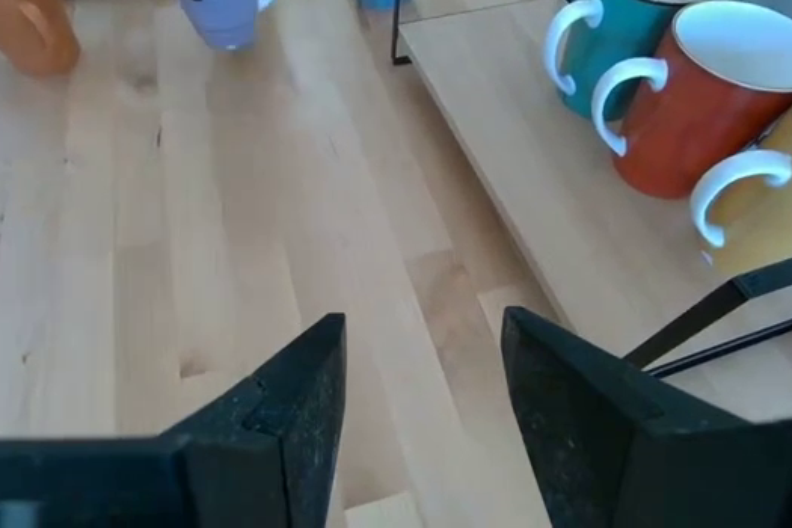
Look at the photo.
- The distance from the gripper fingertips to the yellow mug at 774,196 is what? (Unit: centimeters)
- 30.7 cm
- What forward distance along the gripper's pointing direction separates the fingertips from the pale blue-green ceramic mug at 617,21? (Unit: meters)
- 0.302 m
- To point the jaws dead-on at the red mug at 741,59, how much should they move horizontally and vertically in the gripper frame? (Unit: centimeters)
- right: 22.2 cm / up: 6.5 cm
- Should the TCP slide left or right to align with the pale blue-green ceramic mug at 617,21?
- right
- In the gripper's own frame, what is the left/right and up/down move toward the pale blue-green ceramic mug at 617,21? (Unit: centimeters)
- right: 16.9 cm / up: 9.2 cm
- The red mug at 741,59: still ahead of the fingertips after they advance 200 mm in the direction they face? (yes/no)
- yes
